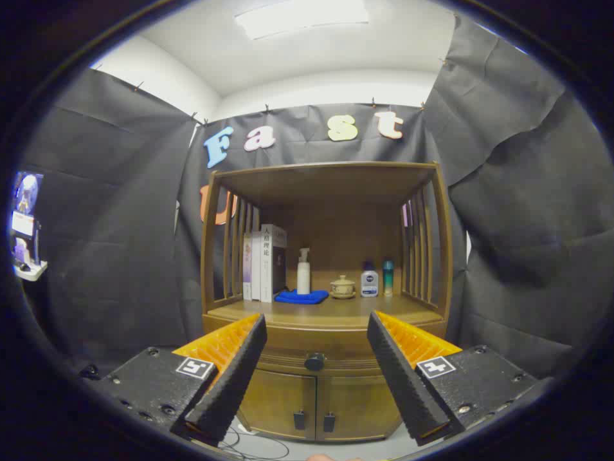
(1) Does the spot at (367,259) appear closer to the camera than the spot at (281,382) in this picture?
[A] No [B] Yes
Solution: [A]
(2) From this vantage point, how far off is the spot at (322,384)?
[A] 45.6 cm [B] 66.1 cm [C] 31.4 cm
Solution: [C]
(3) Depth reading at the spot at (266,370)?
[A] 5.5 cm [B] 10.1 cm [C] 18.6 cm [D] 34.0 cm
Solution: [D]
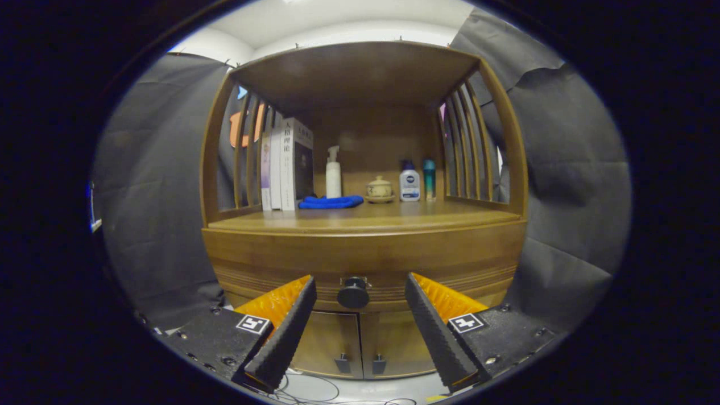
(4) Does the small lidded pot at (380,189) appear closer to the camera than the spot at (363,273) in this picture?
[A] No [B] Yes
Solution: [A]
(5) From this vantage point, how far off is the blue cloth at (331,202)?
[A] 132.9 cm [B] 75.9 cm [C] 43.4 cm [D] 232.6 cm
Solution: [C]
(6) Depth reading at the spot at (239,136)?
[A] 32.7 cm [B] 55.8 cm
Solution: [A]
